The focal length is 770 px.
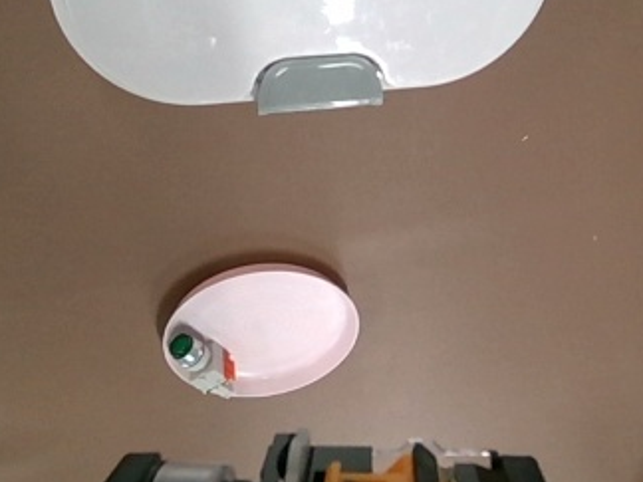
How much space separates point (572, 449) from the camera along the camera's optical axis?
1.041m

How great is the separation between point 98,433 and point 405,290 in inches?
13.85

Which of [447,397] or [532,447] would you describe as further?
[532,447]

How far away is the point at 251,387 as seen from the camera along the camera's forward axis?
30.30 inches

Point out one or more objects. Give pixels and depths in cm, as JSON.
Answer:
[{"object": "switch", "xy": [320, 84], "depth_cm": 38.2}]

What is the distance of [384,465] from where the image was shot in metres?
0.141

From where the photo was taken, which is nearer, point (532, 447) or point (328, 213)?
point (328, 213)

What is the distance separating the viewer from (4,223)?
0.604 meters

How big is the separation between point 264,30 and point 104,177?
0.886 ft

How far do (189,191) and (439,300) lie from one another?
0.284 metres

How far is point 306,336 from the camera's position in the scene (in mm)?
749

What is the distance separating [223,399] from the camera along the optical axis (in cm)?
81.2

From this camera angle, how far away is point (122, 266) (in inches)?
25.89

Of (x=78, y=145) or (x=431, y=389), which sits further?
(x=431, y=389)

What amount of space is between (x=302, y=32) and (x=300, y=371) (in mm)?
473

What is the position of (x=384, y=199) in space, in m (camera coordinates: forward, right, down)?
(0.653, 0.054, -0.036)

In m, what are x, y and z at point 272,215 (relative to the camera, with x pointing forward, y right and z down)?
(0.645, -0.039, -0.022)

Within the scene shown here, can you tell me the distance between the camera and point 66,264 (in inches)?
25.38
